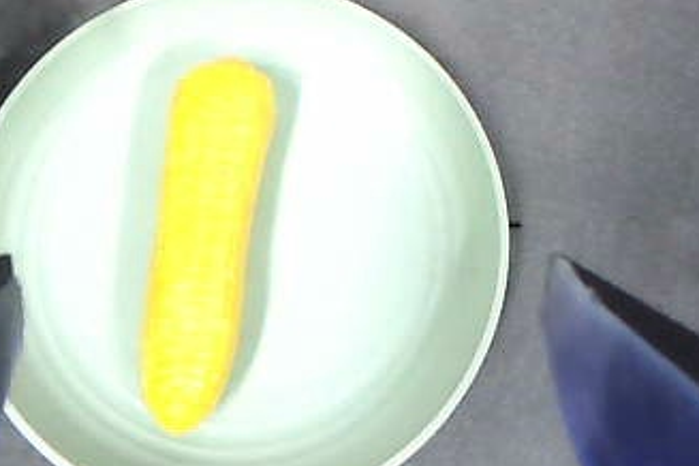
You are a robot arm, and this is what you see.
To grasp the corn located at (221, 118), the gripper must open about 3.3 cm.
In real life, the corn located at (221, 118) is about 13.3 cm long.
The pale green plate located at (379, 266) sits 37.1 cm from the camera.
